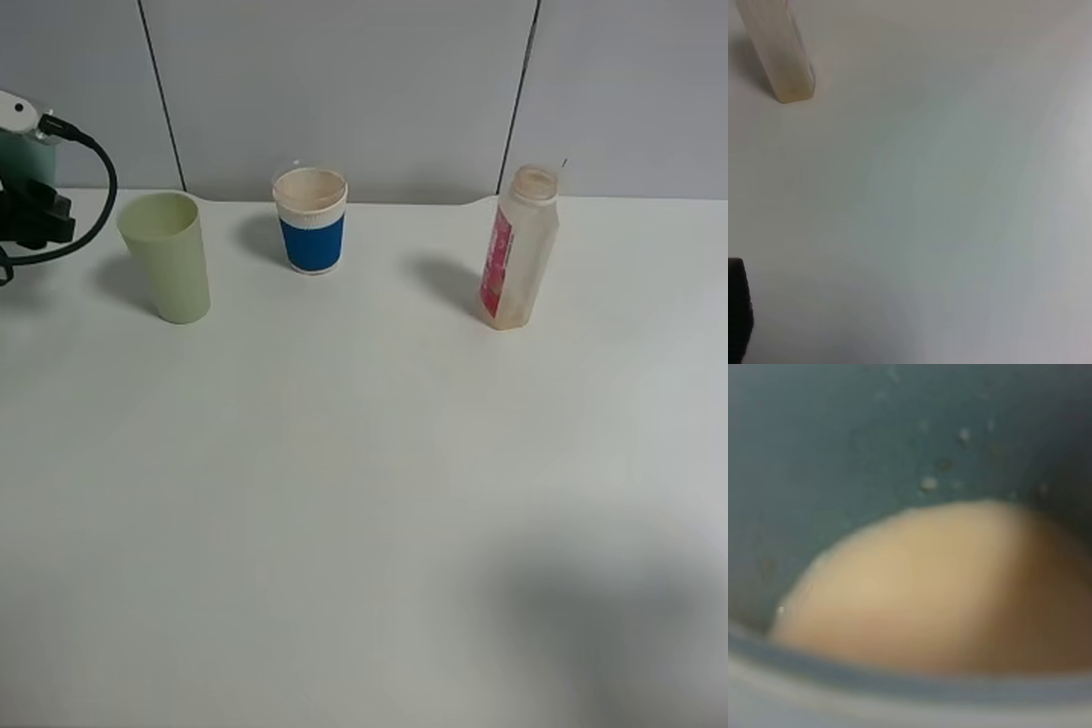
Q1. How distant is point <1055, 132> from the bottle located at <782, 53>, in m? No need to be exact. Return JSON.
A1. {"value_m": 0.27}

Q2. depth from camera for the bottle located at <782, 53>
(in m) No need to be exact. Return JSON.
A2. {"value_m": 0.42}

Q3. Now find how far point <992, 127> is from point <970, 195>. (in m) No need to be exact. Return JSON.
A3. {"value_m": 0.09}

Q4. how far away is point <953, 79> from the camera in this shot
(in m) No need to be exact. Return JSON.
A4. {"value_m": 0.50}

Q5. Does the camera see point <913, 283> at a greater distance than point <1055, 132>? Return JSON.
A5. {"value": false}

